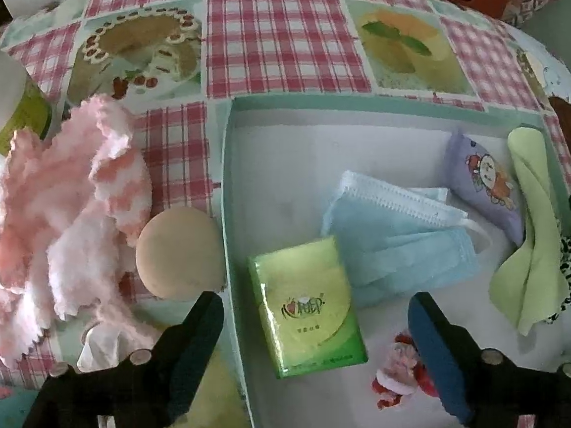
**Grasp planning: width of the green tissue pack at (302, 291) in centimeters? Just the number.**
4.3

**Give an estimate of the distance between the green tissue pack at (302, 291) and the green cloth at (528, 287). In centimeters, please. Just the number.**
18.4

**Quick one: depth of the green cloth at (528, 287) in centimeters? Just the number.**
19.1

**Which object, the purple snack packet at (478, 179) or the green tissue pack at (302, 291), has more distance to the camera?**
purple snack packet

